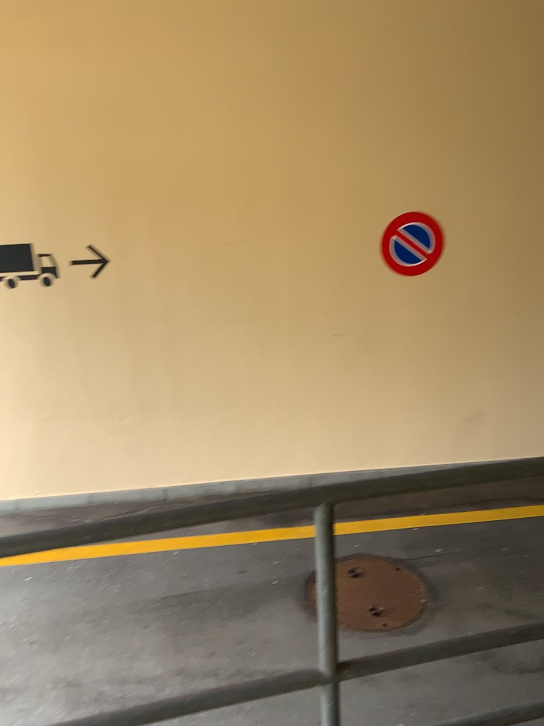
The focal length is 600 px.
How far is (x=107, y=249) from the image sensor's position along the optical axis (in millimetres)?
4668

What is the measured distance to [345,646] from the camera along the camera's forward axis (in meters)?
3.41

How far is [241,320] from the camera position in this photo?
486cm

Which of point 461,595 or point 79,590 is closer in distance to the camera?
point 461,595

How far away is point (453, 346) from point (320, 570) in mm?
3888

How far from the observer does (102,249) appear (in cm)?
466

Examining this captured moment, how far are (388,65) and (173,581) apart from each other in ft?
13.0

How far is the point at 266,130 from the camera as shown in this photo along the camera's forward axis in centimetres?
449

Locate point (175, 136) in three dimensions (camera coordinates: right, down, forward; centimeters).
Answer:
(-71, -163, 447)

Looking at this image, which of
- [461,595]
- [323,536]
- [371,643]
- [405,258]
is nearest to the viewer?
[323,536]

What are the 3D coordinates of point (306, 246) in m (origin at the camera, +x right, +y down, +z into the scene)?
(0.28, -0.85, 4.73)

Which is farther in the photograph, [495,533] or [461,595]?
[495,533]

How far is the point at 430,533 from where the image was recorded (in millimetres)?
4449

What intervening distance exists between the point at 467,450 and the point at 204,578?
2320mm

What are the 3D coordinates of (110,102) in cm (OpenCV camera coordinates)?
(-117, -185, 439)

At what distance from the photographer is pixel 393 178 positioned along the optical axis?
4.62 meters

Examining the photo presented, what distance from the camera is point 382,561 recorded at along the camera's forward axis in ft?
13.6

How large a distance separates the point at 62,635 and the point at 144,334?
2.24m

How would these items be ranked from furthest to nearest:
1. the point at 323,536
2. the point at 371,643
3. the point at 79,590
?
the point at 79,590 > the point at 371,643 > the point at 323,536

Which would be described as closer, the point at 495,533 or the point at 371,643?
the point at 371,643

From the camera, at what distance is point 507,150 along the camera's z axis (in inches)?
181

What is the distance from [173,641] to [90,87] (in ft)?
12.4

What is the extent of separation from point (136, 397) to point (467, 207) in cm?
306
